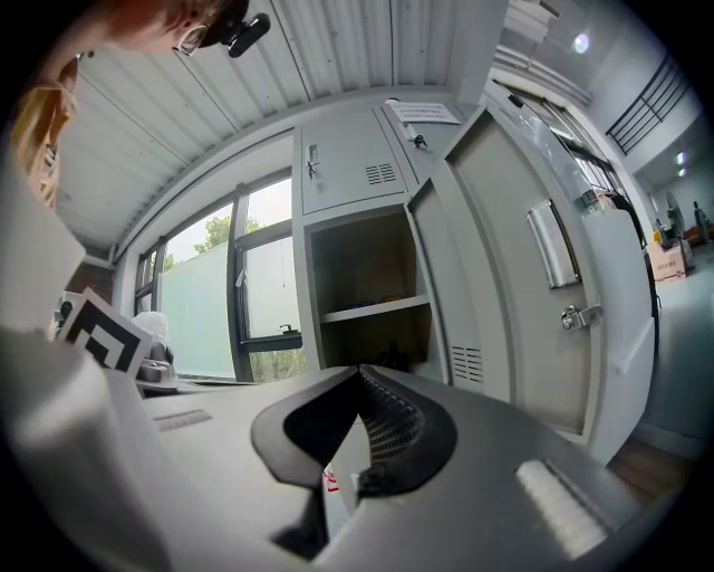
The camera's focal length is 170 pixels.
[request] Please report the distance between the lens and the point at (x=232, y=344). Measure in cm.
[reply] Estimated at 107.3 centimeters.
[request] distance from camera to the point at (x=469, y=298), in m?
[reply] 0.236 meters, roughly.
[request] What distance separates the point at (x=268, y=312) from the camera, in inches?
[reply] Approximately 45.3 inches.
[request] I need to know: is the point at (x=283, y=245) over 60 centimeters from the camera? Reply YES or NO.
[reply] YES.
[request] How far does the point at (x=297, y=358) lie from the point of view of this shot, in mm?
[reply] Close to 1094 millimeters.
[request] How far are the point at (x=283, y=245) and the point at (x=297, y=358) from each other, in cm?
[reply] Estimated: 84.2 centimeters.
